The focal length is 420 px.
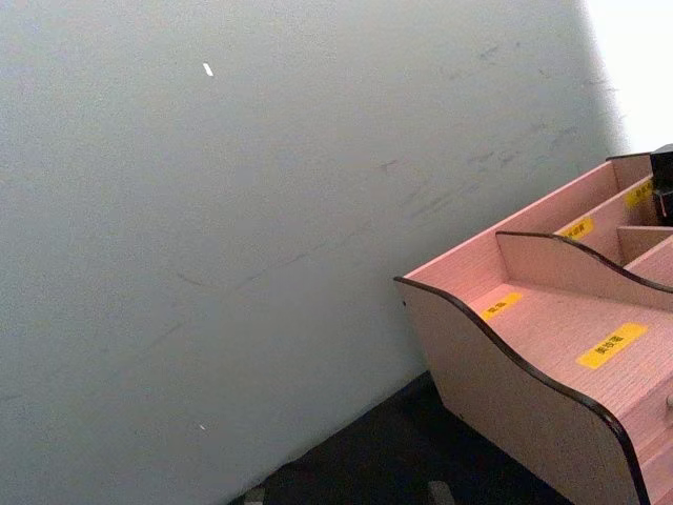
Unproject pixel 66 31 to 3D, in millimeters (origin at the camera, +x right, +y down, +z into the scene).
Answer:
(-194, -154, 294)

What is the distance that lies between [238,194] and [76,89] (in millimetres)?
140

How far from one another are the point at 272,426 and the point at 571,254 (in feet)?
1.048

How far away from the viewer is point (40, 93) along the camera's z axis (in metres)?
0.296

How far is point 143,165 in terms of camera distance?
32.9 cm

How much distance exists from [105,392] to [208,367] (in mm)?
87

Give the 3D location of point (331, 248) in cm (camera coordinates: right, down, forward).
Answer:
(-0.6, 0.2, 39.8)

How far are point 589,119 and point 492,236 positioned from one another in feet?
0.706

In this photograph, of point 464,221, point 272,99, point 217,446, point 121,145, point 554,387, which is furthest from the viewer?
point 464,221

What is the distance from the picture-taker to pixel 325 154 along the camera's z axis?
1.236 ft

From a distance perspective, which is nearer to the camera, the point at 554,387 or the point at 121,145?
the point at 554,387

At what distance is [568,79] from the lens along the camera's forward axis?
17.66 inches

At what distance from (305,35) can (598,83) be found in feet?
1.125

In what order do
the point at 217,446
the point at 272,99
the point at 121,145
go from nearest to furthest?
1. the point at 121,145
2. the point at 272,99
3. the point at 217,446

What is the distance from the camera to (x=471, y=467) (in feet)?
1.121

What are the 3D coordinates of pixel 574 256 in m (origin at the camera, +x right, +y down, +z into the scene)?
(0.187, 0.008, 0.326)

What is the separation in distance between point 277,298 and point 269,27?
23.4cm

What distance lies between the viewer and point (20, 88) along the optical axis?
0.292 m

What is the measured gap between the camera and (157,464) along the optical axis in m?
0.384

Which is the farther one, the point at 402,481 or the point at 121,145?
the point at 402,481

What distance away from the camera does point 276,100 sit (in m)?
0.352

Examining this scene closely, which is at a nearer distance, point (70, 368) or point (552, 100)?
point (70, 368)

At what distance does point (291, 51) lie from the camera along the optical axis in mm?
348
